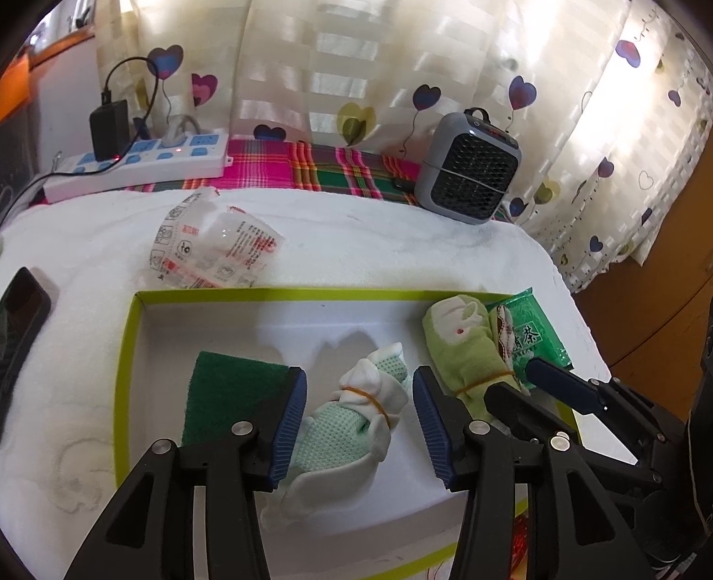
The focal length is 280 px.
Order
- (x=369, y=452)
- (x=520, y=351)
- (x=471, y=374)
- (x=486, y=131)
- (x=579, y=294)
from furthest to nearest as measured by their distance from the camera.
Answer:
1. (x=579, y=294)
2. (x=486, y=131)
3. (x=520, y=351)
4. (x=471, y=374)
5. (x=369, y=452)

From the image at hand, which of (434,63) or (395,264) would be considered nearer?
(395,264)

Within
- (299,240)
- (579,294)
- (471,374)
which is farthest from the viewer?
(579,294)

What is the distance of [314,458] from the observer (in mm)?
90

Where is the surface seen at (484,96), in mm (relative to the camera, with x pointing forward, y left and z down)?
(331, -198, -306)

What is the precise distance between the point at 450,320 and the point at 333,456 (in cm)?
10.8

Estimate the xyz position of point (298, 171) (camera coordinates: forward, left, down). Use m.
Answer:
(0.314, 0.069, -0.144)

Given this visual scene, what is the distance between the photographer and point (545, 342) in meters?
0.182

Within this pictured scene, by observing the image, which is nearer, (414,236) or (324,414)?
(324,414)

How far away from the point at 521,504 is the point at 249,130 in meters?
0.475

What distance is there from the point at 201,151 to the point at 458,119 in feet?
0.920

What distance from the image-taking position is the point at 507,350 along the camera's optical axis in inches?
6.10

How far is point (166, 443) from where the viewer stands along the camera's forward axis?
6.1 cm

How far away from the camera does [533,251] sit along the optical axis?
1.171 feet

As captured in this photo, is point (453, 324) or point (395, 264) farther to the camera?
point (395, 264)

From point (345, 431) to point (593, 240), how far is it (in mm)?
882

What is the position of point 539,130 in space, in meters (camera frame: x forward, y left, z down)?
(0.354, -0.315, -0.280)

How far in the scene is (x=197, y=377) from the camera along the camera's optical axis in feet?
0.345

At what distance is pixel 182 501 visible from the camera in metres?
0.049

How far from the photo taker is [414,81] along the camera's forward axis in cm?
29.3

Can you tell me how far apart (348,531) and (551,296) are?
34.5 cm

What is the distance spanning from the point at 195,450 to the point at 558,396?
18.6cm

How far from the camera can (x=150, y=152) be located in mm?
228
